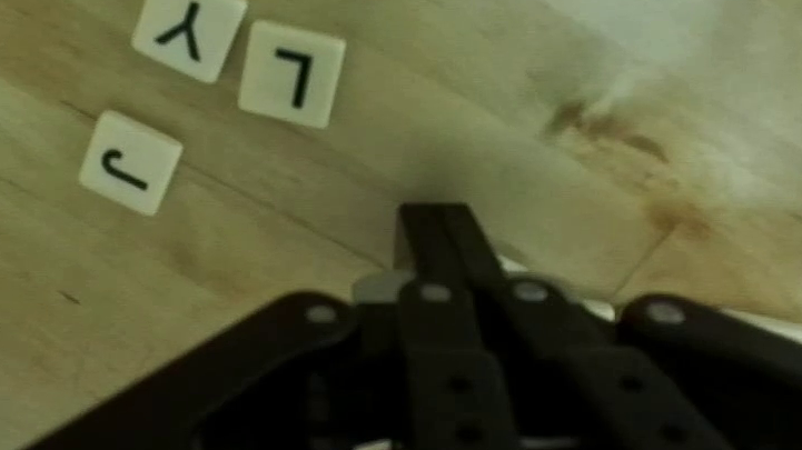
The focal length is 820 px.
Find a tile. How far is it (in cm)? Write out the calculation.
Pixel: (130, 159)
Edges: (90, 145), (170, 181)
Size in the image = √((170 − 90)² + (181 − 145)²) = 88 px
Actual size ≈ 1.9 cm
Distance from the camera = focal length × actual size ÷ size in the image = 820 × 1.9 ÷ 88 = 17.7 cm
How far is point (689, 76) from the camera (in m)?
0.154
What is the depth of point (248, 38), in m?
0.164
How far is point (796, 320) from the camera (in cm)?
17.1
